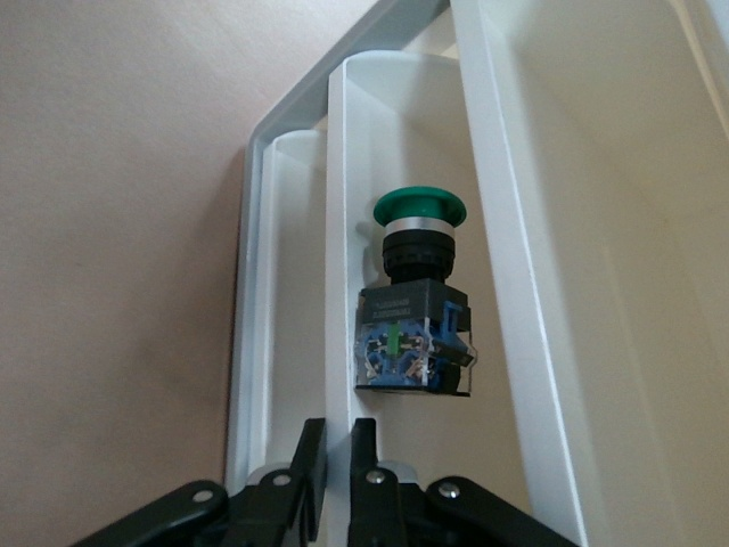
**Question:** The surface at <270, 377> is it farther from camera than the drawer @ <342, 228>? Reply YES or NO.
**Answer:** YES.

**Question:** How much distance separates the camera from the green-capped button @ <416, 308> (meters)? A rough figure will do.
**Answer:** 0.15 meters.

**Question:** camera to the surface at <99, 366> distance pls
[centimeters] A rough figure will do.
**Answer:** 19 centimeters.

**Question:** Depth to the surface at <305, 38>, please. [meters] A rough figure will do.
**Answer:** 0.35 meters.

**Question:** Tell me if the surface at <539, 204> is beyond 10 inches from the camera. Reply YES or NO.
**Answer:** NO.

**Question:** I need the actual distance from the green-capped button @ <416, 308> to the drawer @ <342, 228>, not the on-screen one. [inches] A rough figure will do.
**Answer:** 2 inches.

